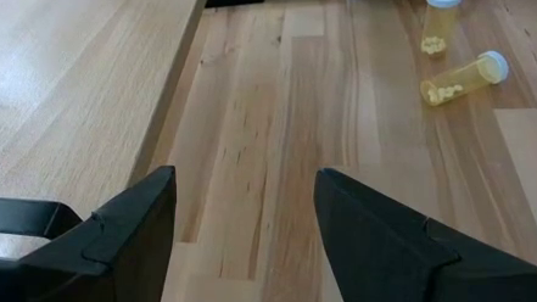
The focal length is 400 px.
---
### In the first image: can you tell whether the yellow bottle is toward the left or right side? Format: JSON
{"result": "right"}

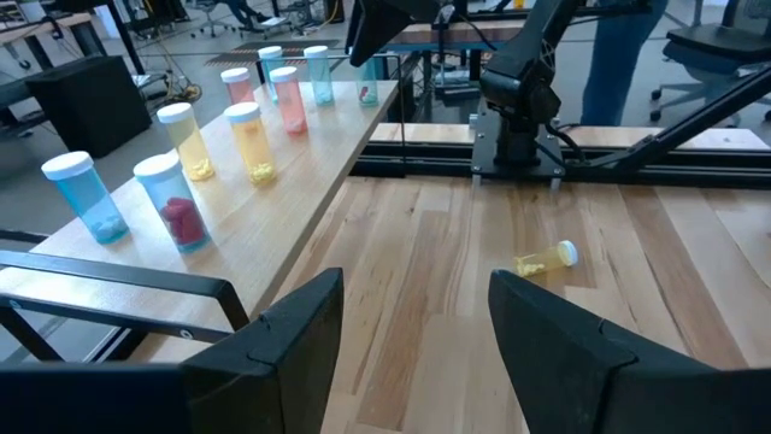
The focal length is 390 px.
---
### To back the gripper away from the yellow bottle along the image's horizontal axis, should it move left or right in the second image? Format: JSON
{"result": "right"}

